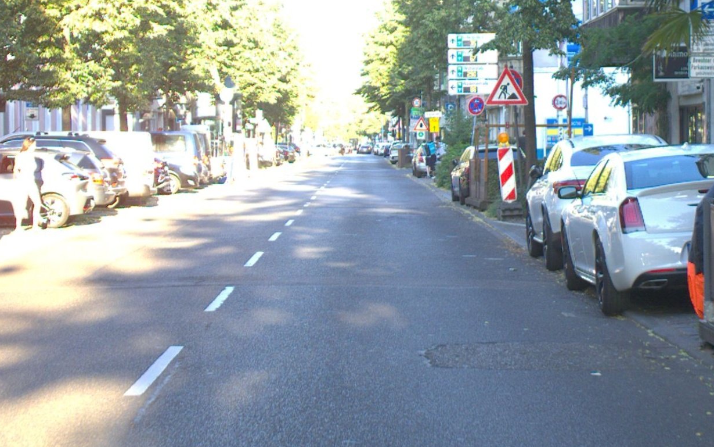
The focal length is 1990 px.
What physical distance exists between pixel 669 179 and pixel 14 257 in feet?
41.0

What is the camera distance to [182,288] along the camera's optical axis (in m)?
21.0

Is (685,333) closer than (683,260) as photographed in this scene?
Yes

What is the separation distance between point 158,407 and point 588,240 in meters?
9.71

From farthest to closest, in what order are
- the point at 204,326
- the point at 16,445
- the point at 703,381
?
the point at 204,326 > the point at 703,381 > the point at 16,445

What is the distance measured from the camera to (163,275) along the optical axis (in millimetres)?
23111

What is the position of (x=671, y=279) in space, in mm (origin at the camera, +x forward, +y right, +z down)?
(17393, 2753, 489)

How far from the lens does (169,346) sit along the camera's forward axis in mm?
15187

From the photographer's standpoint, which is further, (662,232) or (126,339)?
(662,232)

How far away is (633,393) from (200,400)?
2.71 m

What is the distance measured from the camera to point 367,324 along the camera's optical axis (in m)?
16.9

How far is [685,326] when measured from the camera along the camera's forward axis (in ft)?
55.2

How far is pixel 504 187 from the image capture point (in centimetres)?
4333

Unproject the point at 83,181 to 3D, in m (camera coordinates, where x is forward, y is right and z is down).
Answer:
(36.52, -5.01, -0.77)

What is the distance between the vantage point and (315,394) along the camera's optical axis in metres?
12.2

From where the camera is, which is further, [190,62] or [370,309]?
[190,62]

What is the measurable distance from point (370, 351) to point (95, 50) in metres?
38.9

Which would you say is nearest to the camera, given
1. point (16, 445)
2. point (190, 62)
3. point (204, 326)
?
point (16, 445)

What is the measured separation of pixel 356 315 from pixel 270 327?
1254 mm

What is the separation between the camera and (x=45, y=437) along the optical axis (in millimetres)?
10462

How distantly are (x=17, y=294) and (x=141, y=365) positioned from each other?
7.30 m

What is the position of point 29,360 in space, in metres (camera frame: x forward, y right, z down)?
(14.35, -2.35, 0.97)

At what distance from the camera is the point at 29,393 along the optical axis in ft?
40.7
